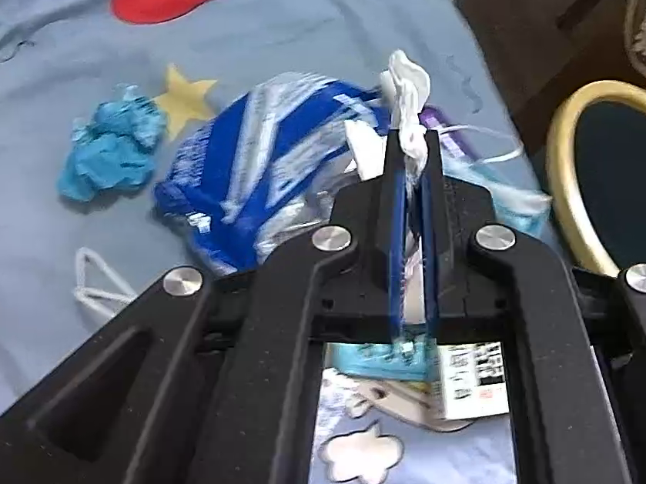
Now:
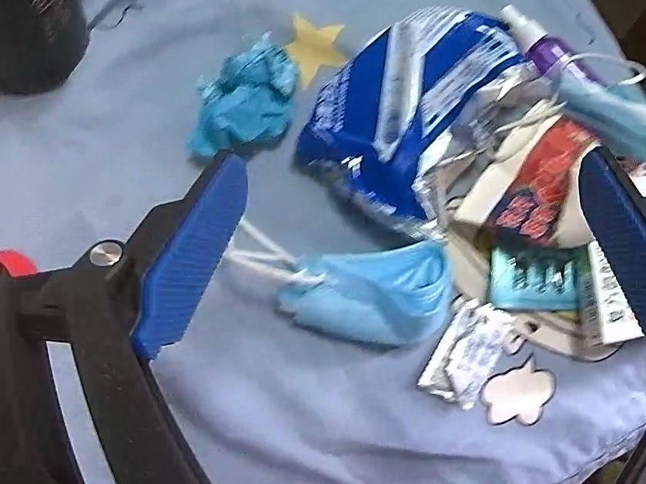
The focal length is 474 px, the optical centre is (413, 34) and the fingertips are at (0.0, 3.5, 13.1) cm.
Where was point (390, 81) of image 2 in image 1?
[245, 144]
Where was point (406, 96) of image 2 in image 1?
[255, 161]
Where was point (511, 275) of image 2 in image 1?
[356, 343]
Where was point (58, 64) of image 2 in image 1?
out of view
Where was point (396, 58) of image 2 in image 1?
[253, 122]
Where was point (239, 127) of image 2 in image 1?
[98, 175]
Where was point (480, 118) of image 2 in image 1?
[329, 188]
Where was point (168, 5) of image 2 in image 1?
[57, 43]
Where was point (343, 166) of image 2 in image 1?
[189, 222]
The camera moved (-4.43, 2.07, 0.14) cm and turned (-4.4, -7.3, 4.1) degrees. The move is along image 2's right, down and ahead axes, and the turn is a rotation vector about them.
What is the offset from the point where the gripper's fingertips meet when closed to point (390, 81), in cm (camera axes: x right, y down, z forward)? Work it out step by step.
Same point in image 1: (245, 144)
Lens distortion: too large to triangulate
Depth: about 25.3 cm
Right of the camera = (x - centre x) * depth / focal length = (390 - 413) * 25.3 / 474 = -1.2 cm
Down from the camera = (y - centre y) * depth / focal length = (81 - 34) * 25.3 / 474 = 2.5 cm
From the fingertips = (right, down, depth) - fingertips = (-1.2, 2.5, 25.3) - (0.0, 3.5, 13.1) = (-1.2, -1.0, 12.2) cm
Is that point where the fingertips would close? no
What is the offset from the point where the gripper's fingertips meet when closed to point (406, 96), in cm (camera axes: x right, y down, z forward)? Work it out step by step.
Same point in image 1: (255, 161)
Lens distortion: too large to triangulate
Depth: about 24.4 cm
Right of the camera = (x - centre x) * depth / focal length = (406 - 413) * 24.4 / 474 = -0.4 cm
Down from the camera = (y - centre y) * depth / focal length = (96 - 34) * 24.4 / 474 = 3.2 cm
From the fingertips = (right, down, depth) - fingertips = (-0.4, 3.2, 24.4) - (0.0, 3.5, 13.1) = (-0.4, -0.3, 11.3) cm
Is that point where the fingertips would close? no
